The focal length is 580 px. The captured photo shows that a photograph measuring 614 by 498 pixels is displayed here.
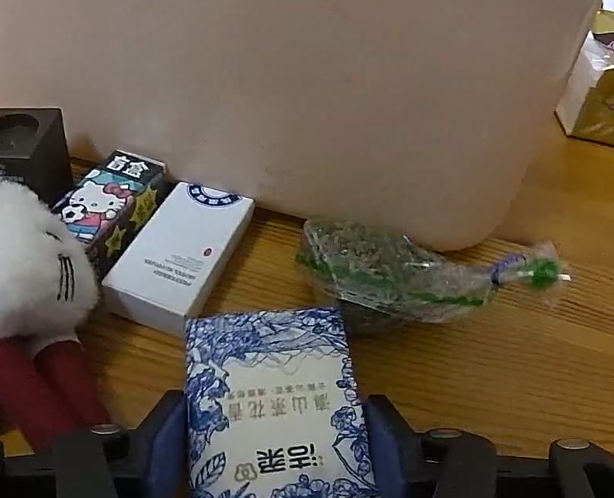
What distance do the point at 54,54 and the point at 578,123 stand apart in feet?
0.887

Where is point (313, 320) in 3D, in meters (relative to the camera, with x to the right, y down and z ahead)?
(0.002, 0.018, 0.148)

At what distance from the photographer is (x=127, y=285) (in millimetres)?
178

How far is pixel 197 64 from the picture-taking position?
17.6 centimetres

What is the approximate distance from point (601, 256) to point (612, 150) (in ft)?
0.342

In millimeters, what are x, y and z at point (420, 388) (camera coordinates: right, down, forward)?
(37, 45, 181)

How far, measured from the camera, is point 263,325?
0.145 m

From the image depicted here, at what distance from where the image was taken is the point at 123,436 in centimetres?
9.6

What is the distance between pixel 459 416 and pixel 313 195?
91mm

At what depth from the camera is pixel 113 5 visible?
6.56 inches

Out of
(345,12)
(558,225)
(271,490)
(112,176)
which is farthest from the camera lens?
(558,225)

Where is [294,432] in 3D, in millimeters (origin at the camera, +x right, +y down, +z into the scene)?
(-3, 41, 125)

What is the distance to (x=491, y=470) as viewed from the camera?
82mm

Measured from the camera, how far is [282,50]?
165 mm

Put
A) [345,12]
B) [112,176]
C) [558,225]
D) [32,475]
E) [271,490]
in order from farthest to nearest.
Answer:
1. [558,225]
2. [112,176]
3. [345,12]
4. [271,490]
5. [32,475]

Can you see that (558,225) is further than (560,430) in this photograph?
Yes

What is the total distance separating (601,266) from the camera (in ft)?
0.765

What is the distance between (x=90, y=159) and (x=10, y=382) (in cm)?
12.0

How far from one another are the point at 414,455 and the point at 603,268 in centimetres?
17.8

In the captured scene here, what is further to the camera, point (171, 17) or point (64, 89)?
point (64, 89)

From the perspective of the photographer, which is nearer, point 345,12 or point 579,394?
point 345,12

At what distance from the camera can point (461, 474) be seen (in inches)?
3.19
